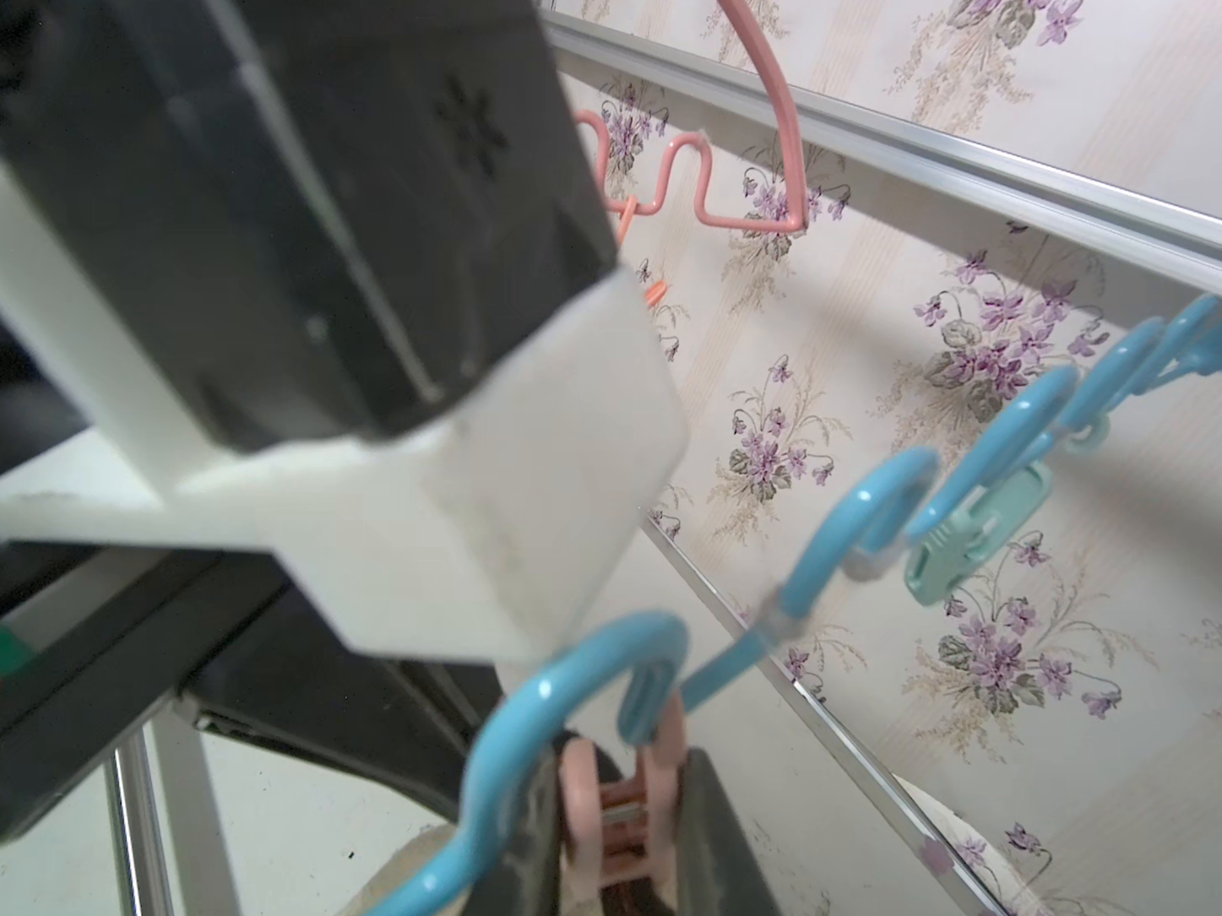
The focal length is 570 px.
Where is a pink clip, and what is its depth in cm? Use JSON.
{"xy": [648, 820], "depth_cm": 8.0}
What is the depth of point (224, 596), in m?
0.091
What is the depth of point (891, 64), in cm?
43.7
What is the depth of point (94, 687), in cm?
8.0
